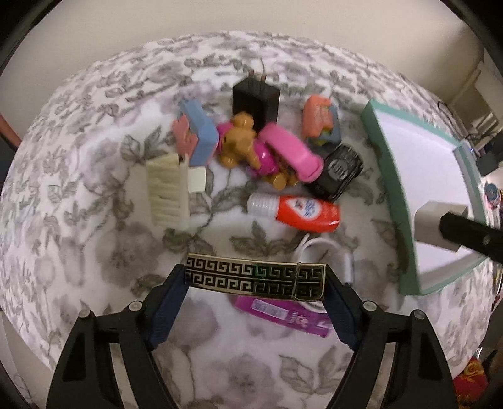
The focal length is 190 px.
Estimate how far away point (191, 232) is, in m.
0.153
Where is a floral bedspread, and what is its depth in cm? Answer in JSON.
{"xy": [94, 189], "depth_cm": 16.1}
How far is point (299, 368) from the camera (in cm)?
12.1
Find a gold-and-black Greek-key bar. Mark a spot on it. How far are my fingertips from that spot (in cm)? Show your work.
Where the fingertips would meet: at (250, 266), depth: about 13.1 cm
Gold-and-black Greek-key bar: at (255, 278), depth: about 9.9 cm
Forward = object depth - fingertip depth = 9.9 - 13.1 = -3.2 cm
Right of the fingertips: about 0.3 cm
Down from the fingertips: about -0.1 cm
Total distance = sqrt(forward^2 + right^2 + down^2) = sqrt((-3.2)^2 + 0.3^2 + (-0.1)^2) = 3.2 cm
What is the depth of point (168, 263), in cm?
14.4
